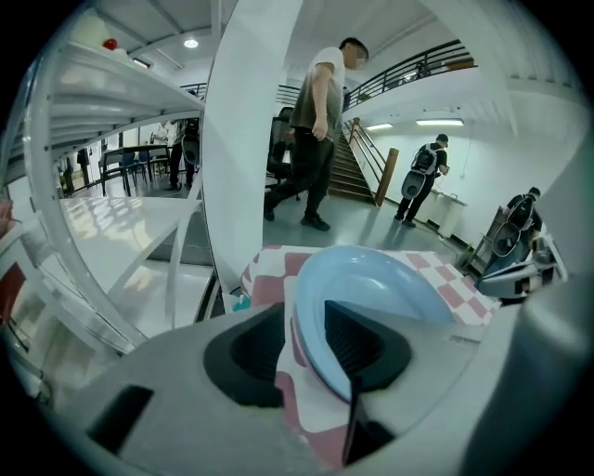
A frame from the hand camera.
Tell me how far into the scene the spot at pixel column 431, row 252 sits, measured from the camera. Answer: 16.0 inches.
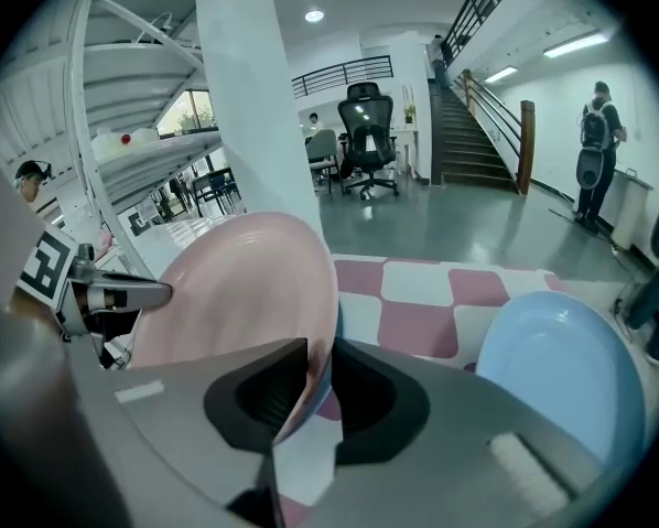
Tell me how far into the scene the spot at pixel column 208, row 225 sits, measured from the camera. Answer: 31.0 inches.
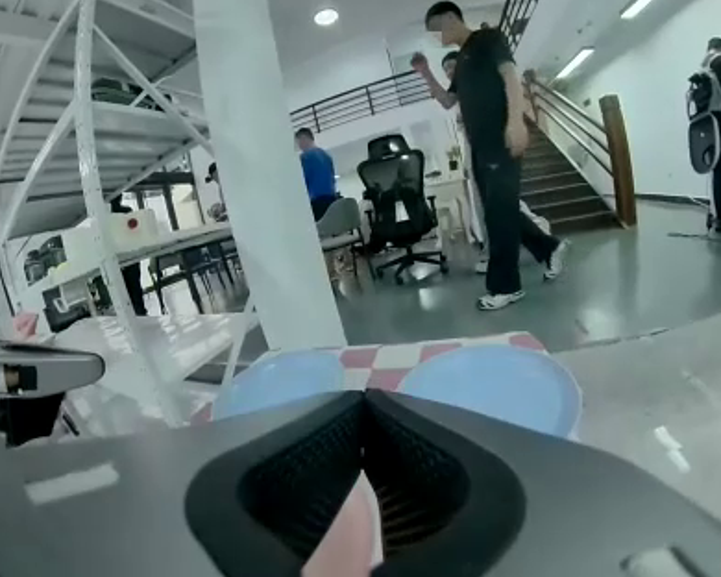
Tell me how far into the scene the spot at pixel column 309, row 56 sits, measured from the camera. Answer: 215.1 inches.
